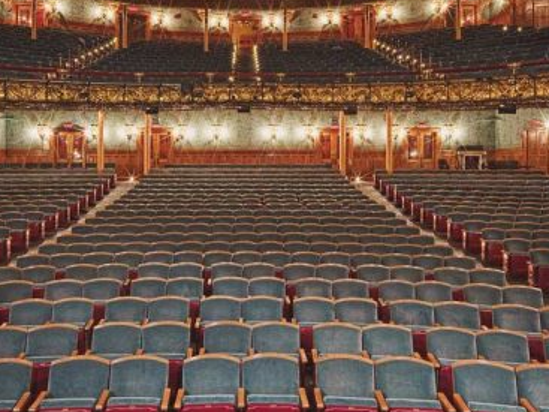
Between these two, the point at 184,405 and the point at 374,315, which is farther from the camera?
the point at 374,315

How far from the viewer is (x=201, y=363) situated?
491 cm

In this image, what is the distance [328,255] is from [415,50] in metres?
18.1

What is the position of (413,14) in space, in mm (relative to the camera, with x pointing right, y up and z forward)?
(5922, 8184, 29318)

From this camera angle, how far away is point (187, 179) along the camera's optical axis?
18.3 metres

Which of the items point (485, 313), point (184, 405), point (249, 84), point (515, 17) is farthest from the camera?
point (515, 17)

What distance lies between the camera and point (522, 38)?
74.1 feet

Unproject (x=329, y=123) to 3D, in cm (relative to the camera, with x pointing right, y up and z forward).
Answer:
(197, 295, 2448)

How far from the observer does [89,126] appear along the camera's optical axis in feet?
77.4

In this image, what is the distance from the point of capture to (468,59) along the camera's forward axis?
2240cm

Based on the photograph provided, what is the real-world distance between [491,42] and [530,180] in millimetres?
7190

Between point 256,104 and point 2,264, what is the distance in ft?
40.5

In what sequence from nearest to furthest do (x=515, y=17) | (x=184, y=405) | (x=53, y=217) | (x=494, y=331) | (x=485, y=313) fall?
(x=184, y=405) → (x=494, y=331) → (x=485, y=313) → (x=53, y=217) → (x=515, y=17)

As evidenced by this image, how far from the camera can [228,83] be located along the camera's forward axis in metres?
21.1

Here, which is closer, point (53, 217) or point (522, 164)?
point (53, 217)

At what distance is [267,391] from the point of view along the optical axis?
4876 millimetres

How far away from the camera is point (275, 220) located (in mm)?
12090

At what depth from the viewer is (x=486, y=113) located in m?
24.2

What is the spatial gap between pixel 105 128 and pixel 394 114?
1014cm

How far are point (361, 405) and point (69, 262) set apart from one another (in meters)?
5.27

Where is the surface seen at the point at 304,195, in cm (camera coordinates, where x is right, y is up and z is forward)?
(65, 23, 1515)

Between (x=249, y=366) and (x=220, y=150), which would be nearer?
(x=249, y=366)

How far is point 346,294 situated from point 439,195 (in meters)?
8.03
